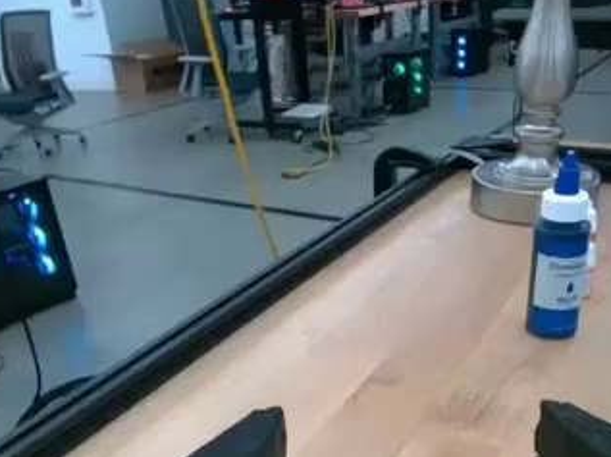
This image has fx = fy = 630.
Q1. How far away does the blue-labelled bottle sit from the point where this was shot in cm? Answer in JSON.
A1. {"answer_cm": 38.5}

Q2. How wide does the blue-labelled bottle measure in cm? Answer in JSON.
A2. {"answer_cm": 3.1}

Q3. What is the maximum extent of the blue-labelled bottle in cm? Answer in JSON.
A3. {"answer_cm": 11.4}

